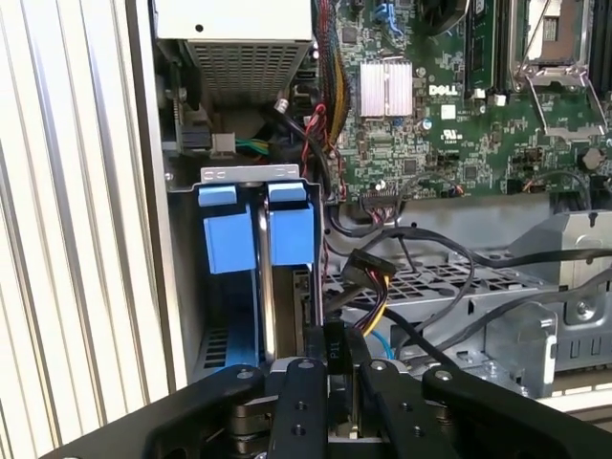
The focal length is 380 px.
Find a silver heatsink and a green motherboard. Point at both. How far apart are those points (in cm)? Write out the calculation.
Silver heatsink: at (385, 81), depth ≈ 30.8 cm
Green motherboard: at (488, 142), depth ≈ 33.9 cm
Gap in the image plane ≈ 10.8 cm
Depth gap = 33.9 − 30.8 = 3.1 cm
Distance = √(gap in the image plane² + depth gap²) = √(10.8² + 3.1²) = 11.2 cm
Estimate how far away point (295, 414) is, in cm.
8.4
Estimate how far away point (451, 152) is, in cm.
33.4
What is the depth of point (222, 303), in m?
0.32
